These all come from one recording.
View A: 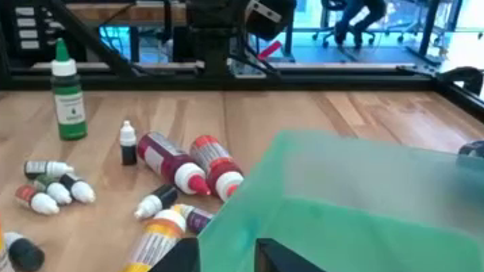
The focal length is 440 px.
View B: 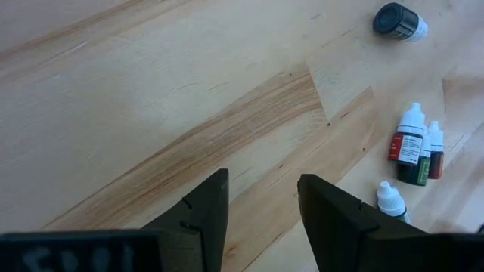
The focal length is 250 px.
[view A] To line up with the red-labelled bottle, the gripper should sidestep left.
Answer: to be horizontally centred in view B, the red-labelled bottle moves left.
